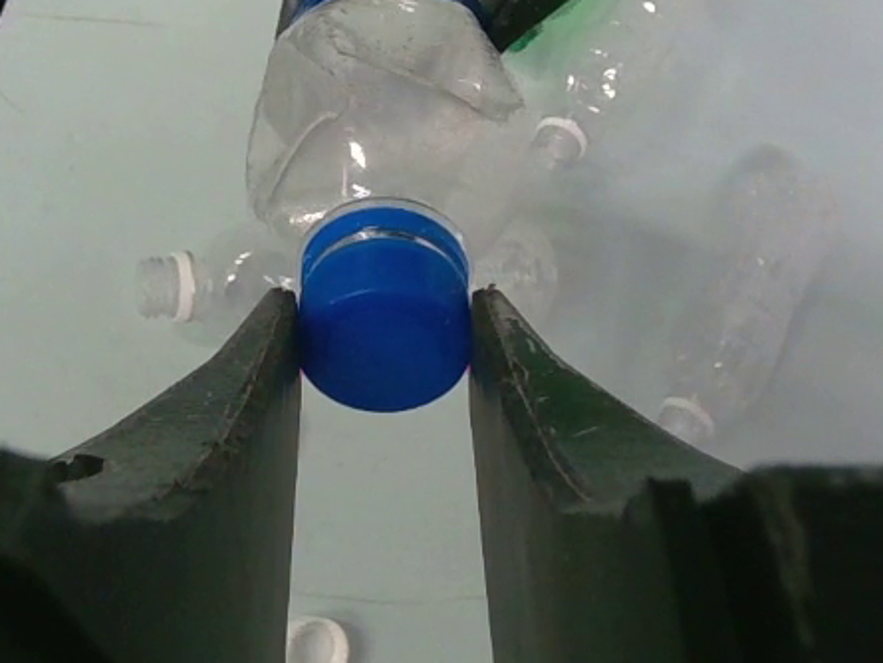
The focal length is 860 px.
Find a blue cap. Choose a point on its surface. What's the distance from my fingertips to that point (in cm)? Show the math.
Where the fingertips would meet: pixel (386, 308), depth ≈ 14.9 cm
Blue cap: pixel (385, 268), depth ≈ 13.6 cm
Forward = object depth - fingertip depth = 13.6 - 14.9 = -1.3 cm
Right of the fingertips ≈ 0.0 cm
Down from the fingertips ≈ -0.8 cm
Total distance = √(forward² + right² + down²) = √((-1.3)² + 0.0² + (-0.8)²) = 1.5 cm
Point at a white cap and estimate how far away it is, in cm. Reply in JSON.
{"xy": [328, 640], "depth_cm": 40.6}
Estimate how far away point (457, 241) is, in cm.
15.2
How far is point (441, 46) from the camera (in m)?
0.20
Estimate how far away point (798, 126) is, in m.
0.65
